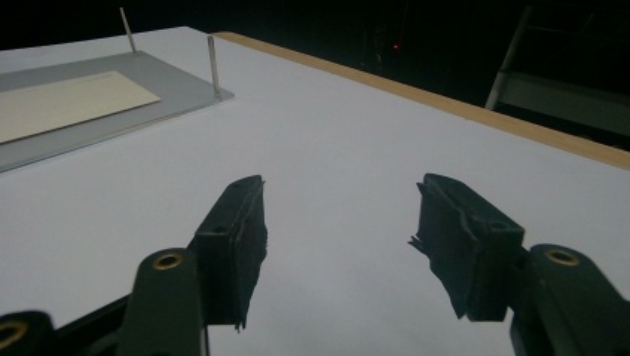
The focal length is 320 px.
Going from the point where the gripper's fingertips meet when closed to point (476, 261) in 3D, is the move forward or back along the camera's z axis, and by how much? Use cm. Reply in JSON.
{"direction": "back", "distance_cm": 4.2}

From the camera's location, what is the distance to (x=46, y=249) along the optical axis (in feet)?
0.636

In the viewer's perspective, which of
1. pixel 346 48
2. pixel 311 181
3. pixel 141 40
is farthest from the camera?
pixel 346 48

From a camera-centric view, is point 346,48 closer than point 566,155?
No

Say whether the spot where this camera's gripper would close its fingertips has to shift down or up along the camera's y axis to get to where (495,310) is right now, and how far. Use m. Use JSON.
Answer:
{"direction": "down", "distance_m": 0.024}

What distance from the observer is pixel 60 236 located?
20.3 cm

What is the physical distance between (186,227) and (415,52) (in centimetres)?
192.1

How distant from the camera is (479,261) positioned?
70 mm

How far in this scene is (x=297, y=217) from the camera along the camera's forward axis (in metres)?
0.230

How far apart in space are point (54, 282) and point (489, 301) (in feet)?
0.699

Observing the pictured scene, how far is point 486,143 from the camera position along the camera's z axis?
33.2 centimetres

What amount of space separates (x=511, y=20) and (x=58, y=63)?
5.293ft

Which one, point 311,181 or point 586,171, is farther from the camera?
point 586,171

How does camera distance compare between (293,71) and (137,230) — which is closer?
(137,230)

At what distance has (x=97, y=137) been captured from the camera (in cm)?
30.0

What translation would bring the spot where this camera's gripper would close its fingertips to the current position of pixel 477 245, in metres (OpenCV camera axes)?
(0.026, 0.008, -0.043)

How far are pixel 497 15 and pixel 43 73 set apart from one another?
64.05 inches

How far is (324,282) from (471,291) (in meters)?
0.123

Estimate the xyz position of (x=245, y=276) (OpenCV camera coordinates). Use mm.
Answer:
(-16, 24, 77)

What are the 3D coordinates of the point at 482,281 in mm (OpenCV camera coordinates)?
(37, 23, 71)

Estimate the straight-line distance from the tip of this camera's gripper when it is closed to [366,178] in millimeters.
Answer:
163

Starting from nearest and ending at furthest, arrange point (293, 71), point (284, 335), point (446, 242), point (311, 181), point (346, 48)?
point (446, 242)
point (284, 335)
point (311, 181)
point (293, 71)
point (346, 48)

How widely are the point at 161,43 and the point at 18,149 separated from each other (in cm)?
34.8

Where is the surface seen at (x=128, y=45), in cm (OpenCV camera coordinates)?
(-31.4, -22.4, 54.1)

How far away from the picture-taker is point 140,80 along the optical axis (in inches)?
16.33

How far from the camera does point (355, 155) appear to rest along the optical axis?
0.988 ft

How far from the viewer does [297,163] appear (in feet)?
0.931
